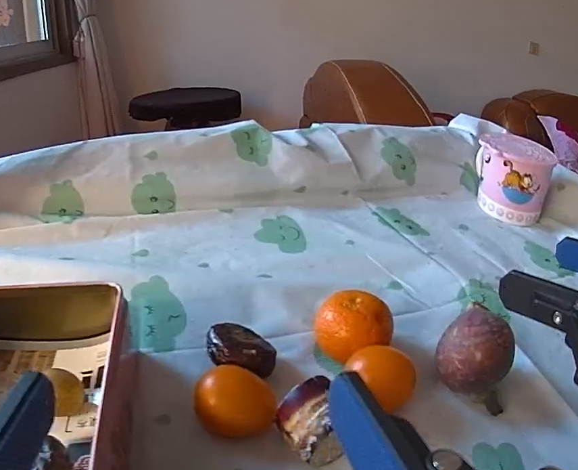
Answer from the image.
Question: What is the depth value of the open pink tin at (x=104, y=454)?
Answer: 12.3cm

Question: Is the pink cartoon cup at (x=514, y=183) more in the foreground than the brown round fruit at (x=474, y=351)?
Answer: no

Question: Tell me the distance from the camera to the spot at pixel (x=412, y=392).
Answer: 19.8cm

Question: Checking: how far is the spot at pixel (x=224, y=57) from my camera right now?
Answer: 232.6cm

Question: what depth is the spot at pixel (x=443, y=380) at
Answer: 22.0cm

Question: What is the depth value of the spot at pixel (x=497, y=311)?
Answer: 28.1cm

